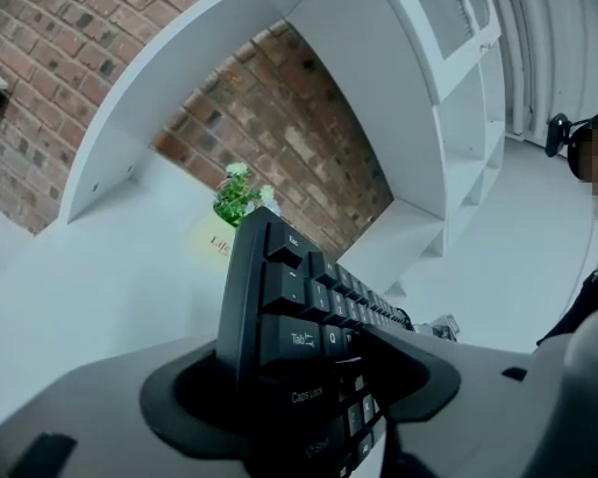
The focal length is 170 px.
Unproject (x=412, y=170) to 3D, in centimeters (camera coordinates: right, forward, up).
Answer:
(33.6, 44.7, 20.5)

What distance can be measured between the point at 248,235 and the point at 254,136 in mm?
433

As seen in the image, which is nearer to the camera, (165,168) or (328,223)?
(165,168)

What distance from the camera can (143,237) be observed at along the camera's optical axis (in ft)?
0.71

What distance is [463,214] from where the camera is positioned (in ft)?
2.17

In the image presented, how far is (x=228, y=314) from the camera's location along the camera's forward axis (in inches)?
2.99

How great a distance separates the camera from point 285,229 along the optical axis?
98mm

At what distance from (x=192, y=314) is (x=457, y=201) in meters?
0.78

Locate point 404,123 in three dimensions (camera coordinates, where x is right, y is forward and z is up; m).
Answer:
(0.244, 0.328, 0.269)

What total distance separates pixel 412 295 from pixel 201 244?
2.747ft

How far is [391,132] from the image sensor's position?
15.18 inches

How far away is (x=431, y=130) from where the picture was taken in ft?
0.93

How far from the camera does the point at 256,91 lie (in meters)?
0.36

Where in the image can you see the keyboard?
(290, 312)

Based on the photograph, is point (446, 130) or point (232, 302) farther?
point (446, 130)

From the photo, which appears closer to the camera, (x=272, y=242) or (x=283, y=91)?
(x=272, y=242)

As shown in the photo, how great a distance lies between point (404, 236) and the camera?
567 millimetres

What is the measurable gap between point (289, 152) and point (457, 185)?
0.61 meters
